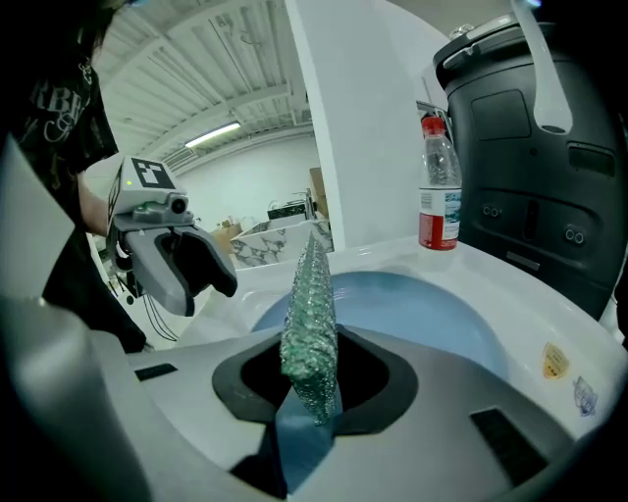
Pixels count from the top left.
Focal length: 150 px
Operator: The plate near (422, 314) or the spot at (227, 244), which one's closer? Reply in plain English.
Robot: Depth-wise, of the spot at (227, 244) and the plate near (422, 314), the nearer is the plate near (422, 314).
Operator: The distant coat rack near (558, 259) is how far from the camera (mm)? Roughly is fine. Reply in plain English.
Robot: I can't answer that: there isn't a distant coat rack in the photo.
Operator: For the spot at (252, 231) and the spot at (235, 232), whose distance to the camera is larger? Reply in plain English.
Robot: From the camera's viewpoint, the farther of the spot at (252, 231) and the spot at (235, 232) is the spot at (235, 232).
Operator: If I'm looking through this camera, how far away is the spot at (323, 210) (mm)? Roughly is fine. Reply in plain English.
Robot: The spot at (323, 210) is at a depth of 1399 millimeters.
